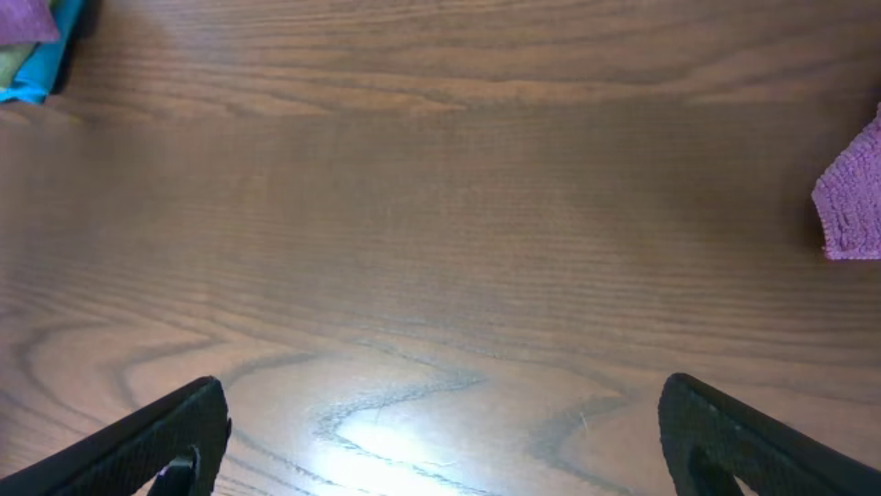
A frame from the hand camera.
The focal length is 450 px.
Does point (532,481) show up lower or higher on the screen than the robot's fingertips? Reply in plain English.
Point (532,481) is lower in the camera image.
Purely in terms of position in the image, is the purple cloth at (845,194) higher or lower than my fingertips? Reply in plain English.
In the image, the purple cloth at (845,194) appears higher than the fingertips.
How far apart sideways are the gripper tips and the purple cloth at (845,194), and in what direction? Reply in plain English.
Something like 0.213 m to the right.
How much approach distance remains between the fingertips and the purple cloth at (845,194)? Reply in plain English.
0.151 m along the approach axis.
